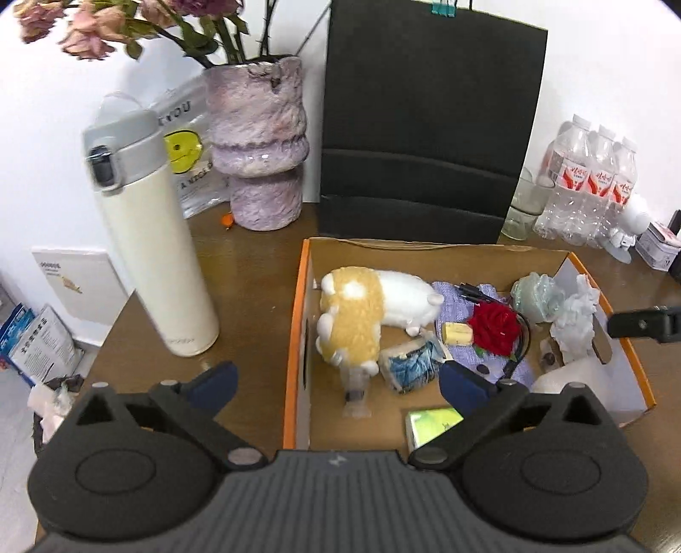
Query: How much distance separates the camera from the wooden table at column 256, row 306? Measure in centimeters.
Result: about 34.1 centimeters
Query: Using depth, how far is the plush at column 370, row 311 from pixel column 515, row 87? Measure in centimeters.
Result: about 29.8 centimeters
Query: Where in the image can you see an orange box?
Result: column 296, row 340
